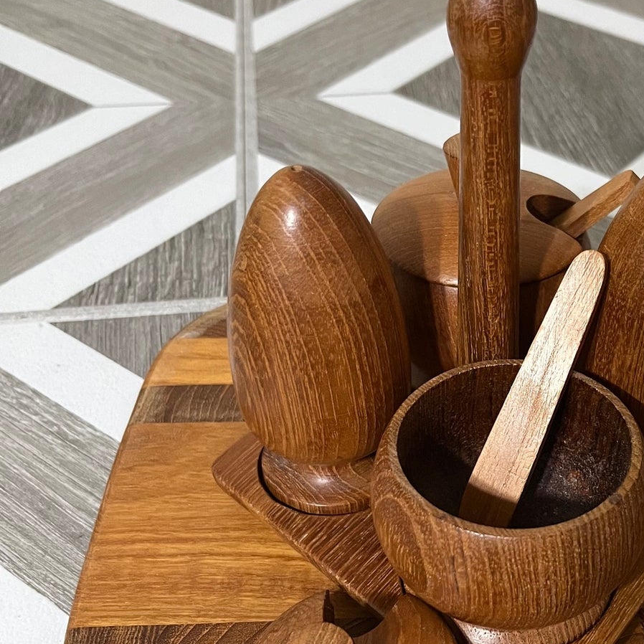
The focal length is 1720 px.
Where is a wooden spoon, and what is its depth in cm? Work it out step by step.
Position in the image: (533, 396)
Edge pixels: (477, 523), (596, 251)
Size in the image = √((596 - 477)² + (523 - 251)²) = 297 px
Real size ≈ 7.7 cm
Depth = focal length · real size / size in the image = 1720 · 7.7 / 297 = 44.6 cm
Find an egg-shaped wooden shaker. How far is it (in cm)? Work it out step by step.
Position in the image: (314, 339)
Edge pixels: (298, 165), (326, 513)
Size in the image = √((326 - 298)² + (513 - 165)²) = 349 px
Real size ≈ 9.3 cm
Depth = focal length · real size / size in the image = 1720 · 9.3 / 349 = 45.8 cm
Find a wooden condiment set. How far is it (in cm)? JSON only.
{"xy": [475, 434], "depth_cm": 46.9}
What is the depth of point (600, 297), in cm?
46.1
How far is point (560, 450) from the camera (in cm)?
46.9
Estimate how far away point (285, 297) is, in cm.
44.7
